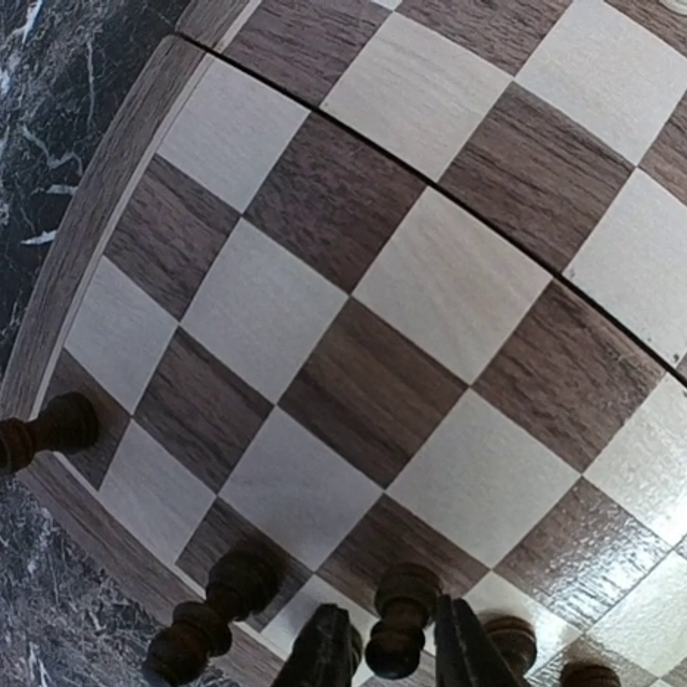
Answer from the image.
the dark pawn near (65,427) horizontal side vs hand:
Left.
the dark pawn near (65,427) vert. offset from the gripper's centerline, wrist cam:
23 millimeters up.
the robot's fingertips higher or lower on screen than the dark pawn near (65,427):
Lower.
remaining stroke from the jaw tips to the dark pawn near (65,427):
33 millimeters.
